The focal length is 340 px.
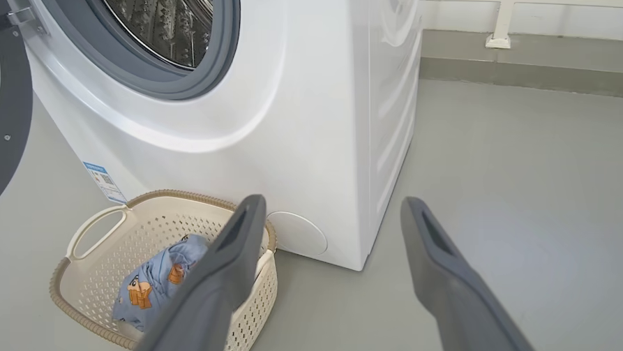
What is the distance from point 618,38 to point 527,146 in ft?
1.937

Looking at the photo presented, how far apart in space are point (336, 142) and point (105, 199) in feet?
2.078

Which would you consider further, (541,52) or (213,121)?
(541,52)

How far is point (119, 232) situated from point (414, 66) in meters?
0.577

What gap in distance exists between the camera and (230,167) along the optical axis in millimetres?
505

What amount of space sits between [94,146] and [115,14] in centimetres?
24.6

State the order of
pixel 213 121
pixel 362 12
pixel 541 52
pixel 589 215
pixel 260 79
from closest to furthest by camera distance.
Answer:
pixel 362 12
pixel 260 79
pixel 213 121
pixel 589 215
pixel 541 52

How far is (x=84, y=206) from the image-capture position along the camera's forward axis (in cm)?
78.3

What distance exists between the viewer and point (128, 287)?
1.631 ft

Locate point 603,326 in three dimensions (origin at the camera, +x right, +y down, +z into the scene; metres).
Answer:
(0.395, 0.206, 0.465)

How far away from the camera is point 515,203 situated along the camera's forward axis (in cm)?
64.7

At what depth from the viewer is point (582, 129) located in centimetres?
79.3

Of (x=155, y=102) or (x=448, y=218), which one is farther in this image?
(x=448, y=218)

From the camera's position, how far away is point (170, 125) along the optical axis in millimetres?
526

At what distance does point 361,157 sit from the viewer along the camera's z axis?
41.4 cm

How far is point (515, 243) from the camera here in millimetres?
584

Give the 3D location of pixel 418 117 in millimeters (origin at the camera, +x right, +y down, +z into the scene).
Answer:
(283, -151, 897)

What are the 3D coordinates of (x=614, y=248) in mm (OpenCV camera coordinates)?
(492, 119, 551)

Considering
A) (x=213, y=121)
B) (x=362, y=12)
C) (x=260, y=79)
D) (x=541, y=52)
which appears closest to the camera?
(x=362, y=12)

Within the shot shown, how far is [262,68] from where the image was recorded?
0.387 metres

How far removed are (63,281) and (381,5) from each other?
1.764ft

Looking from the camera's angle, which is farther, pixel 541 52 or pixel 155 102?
pixel 541 52

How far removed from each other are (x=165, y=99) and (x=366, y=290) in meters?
0.412
